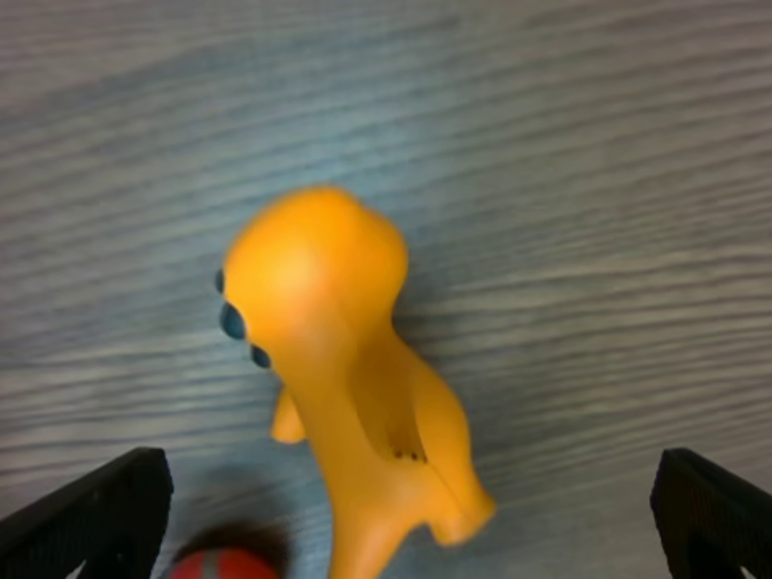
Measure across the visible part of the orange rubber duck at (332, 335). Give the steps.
Physical span ≈ 11.9 cm
Opposite edges: (279, 199), (409, 530)
Span in the image = √((409 - 279)² + (530 - 199)²) = 356 px
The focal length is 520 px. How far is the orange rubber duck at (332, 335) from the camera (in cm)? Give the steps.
Distance = focal length × physical span / span in the image = 520 × 11.9 / 356 = 17.4 cm
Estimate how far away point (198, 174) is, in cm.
22.2
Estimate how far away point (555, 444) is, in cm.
24.5
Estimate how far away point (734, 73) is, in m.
0.245
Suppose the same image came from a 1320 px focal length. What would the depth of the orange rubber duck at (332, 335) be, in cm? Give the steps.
Distance = focal length × physical span / span in the image = 1320 × 11.9 / 356 = 44.1 cm
